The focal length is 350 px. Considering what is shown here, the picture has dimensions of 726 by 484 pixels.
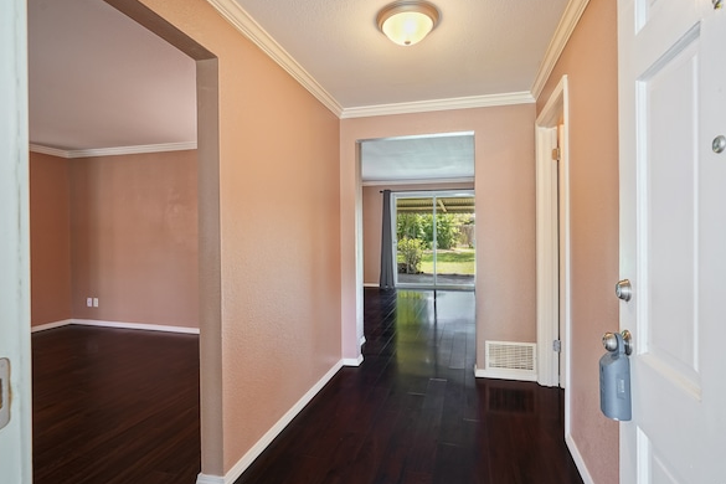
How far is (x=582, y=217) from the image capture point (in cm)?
164

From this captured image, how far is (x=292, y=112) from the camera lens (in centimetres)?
239

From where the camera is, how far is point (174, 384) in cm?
298

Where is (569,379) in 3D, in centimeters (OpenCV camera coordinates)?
(113, 75, 189)

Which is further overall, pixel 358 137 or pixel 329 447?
pixel 358 137

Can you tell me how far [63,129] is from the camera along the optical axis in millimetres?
3810

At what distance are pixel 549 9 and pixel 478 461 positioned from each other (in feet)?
7.82

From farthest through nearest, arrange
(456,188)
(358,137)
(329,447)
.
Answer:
(456,188), (358,137), (329,447)

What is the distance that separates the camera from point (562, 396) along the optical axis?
100 inches

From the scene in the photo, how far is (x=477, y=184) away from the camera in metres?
2.90

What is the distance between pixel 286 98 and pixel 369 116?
3.37 ft

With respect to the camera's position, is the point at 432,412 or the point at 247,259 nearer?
the point at 247,259

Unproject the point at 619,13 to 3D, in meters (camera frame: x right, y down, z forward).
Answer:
(0.69, -0.61, 0.90)

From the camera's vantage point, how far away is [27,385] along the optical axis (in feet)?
1.53

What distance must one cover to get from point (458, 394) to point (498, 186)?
1.68 m

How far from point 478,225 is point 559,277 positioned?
73cm

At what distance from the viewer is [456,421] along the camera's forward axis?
7.45ft

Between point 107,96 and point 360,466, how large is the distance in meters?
3.30

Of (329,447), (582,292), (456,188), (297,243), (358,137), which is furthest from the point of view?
(456,188)

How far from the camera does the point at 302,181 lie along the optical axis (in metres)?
2.55

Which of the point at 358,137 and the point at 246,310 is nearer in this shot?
the point at 246,310

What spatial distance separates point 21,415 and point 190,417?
2307 millimetres

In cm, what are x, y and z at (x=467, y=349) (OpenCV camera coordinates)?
(109, 112, 361)
